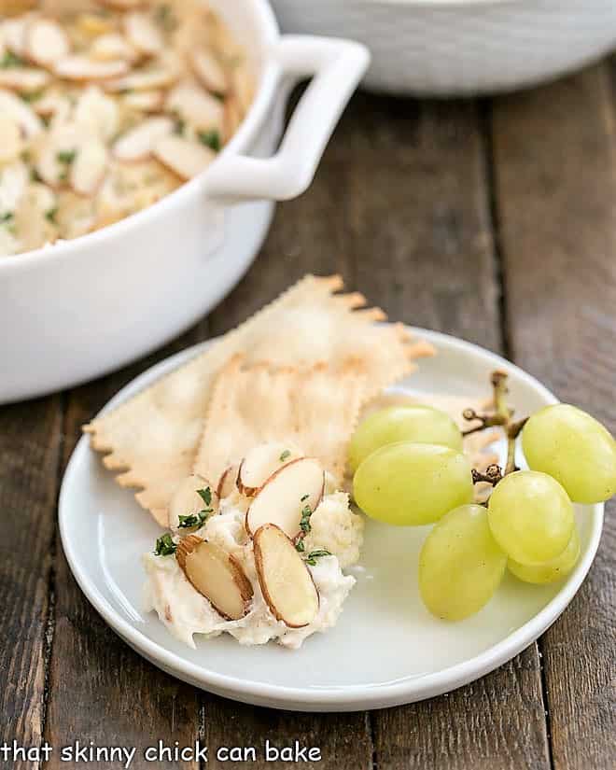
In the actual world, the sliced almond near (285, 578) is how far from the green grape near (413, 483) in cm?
Best guess: 4.0 cm.
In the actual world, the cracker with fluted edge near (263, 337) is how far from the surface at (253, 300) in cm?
roughly 4.6 cm
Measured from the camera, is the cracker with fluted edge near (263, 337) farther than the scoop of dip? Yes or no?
Yes
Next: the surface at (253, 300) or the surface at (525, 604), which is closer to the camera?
the surface at (525, 604)
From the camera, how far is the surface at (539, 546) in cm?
Approximately 39.9 cm.
